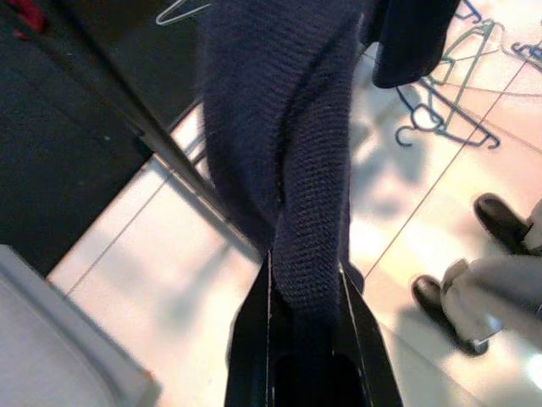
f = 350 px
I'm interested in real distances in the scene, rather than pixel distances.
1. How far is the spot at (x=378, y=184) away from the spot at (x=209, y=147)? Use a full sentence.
Taking depth into account, the spot at (x=378, y=184) and the spot at (x=209, y=147) are 84 centimetres apart.
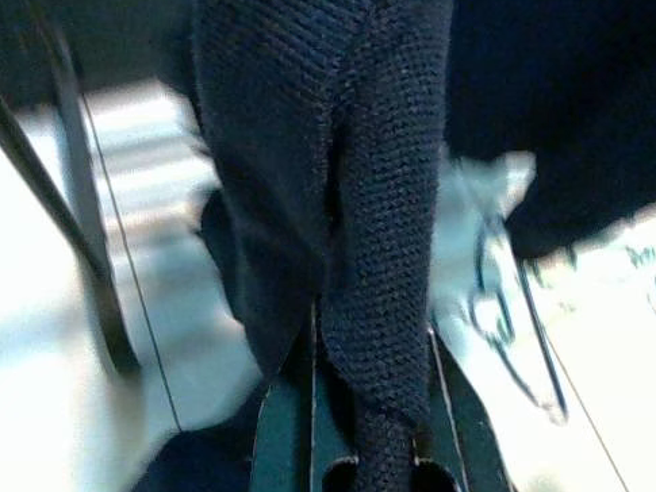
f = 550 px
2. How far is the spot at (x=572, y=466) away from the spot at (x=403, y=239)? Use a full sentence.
Taking depth into account, the spot at (x=572, y=466) and the spot at (x=403, y=239) are 86 centimetres apart.
